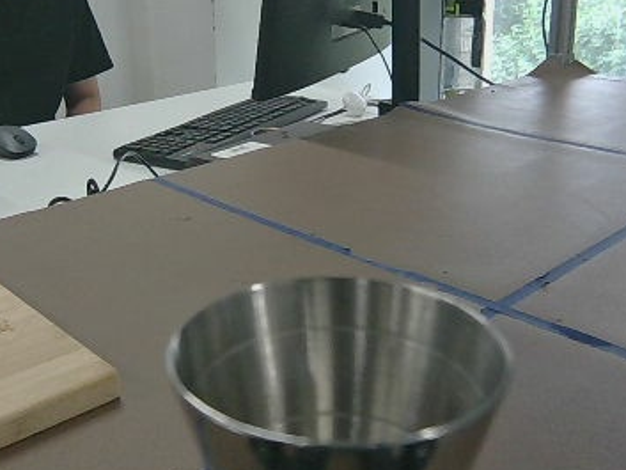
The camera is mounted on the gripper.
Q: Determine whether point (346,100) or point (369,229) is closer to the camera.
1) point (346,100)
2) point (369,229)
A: 2
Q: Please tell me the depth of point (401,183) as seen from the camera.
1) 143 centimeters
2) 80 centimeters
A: 2
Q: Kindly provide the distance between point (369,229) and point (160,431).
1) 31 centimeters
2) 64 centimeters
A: 1
